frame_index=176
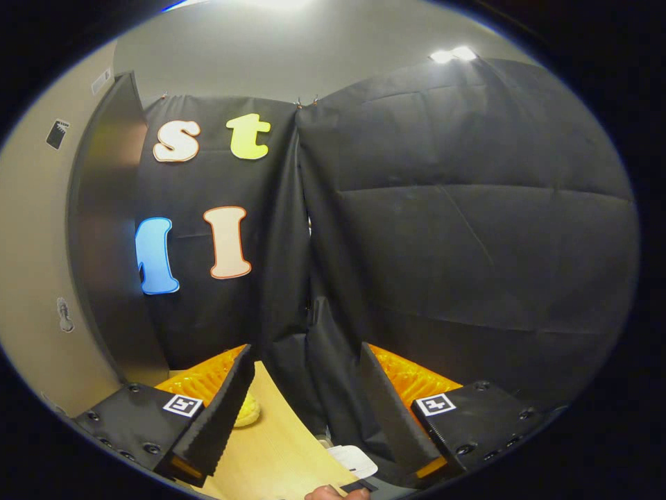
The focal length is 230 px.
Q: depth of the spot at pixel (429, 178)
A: Roughly 48.3 centimeters.
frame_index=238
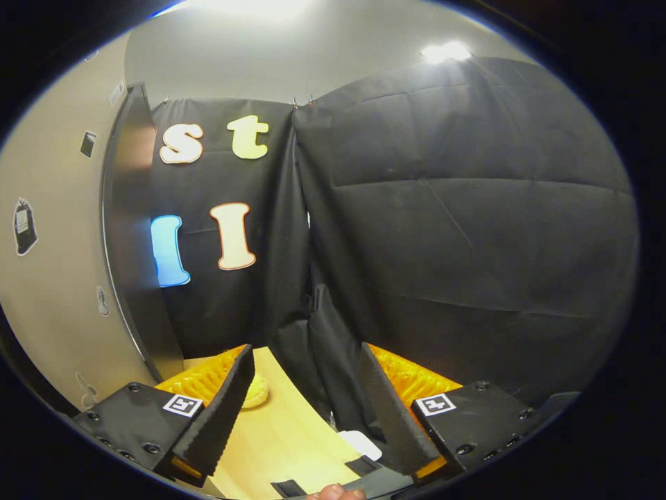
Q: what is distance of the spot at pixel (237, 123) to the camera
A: Approximately 75.6 centimeters.
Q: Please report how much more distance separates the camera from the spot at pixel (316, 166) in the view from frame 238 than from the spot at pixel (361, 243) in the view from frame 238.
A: Looks like 12.1 centimeters.
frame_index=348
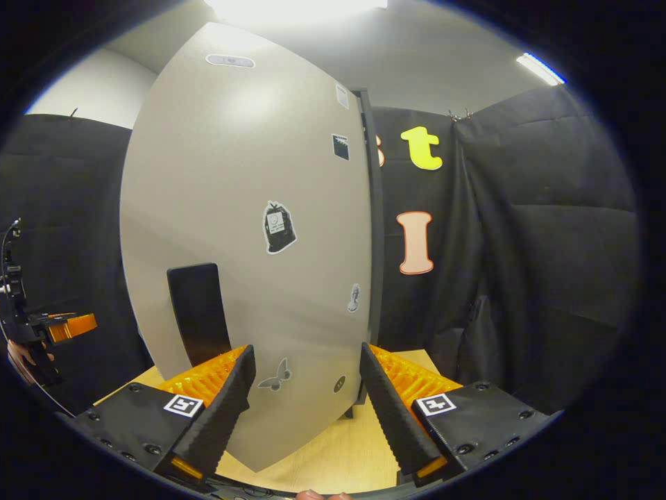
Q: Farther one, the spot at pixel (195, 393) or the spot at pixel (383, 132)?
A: the spot at pixel (383, 132)
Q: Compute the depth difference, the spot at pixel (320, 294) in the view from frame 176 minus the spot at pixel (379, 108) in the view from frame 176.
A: It's 21.4 centimeters farther away.
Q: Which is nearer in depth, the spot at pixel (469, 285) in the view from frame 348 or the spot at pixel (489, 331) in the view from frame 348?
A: The spot at pixel (489, 331) in the view from frame 348 is closer to the camera.
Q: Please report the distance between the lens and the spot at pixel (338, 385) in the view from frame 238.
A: Maybe 80.5 centimeters.
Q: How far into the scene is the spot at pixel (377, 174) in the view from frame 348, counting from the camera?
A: Close to 33.5 centimeters.
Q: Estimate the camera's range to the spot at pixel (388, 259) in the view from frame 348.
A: Depth: 87.8 centimeters.
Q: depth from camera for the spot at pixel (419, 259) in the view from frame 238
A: The depth is 54.9 centimeters.
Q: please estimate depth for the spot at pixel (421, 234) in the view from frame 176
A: 50.1 centimeters or so.
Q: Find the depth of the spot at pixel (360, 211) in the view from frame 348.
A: I'd estimate 31.6 centimeters.
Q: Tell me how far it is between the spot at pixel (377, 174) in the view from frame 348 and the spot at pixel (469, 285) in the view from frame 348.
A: The distance is about 75.1 centimeters.
